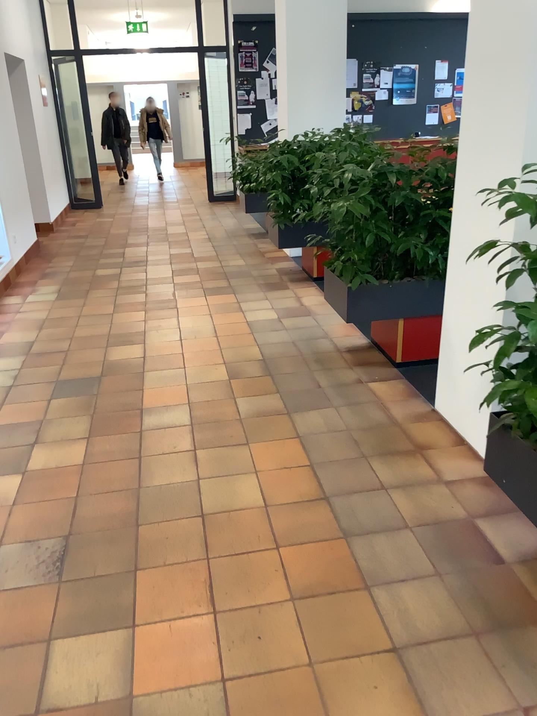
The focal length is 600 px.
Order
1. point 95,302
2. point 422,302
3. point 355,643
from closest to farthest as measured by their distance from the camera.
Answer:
point 355,643
point 422,302
point 95,302

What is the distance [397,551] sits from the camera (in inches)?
82.8

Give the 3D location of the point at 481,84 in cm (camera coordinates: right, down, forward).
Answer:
(83, -103, 230)

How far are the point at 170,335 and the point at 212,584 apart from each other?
2.41 m

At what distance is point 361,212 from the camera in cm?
309

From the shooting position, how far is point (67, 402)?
3295 millimetres

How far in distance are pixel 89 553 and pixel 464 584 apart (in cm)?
130

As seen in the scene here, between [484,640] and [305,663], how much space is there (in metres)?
0.53

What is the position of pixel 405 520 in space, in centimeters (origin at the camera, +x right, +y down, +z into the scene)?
(52, 64, 225)

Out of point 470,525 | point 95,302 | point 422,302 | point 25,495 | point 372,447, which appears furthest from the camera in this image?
point 95,302

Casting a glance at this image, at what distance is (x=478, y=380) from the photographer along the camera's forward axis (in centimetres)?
260

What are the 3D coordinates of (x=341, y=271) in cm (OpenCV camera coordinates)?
(40, -43, 324)

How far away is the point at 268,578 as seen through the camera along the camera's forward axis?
2.01 meters

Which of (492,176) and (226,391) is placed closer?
(492,176)

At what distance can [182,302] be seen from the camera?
4.84m

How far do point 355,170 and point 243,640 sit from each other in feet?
7.67

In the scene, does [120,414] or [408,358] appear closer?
[120,414]

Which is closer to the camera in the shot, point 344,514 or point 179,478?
point 344,514

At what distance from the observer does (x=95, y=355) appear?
3910 mm

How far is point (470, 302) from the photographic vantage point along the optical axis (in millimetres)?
2496

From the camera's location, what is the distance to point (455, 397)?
2805mm

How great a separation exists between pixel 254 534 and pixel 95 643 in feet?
2.20

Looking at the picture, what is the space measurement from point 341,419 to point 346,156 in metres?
1.46
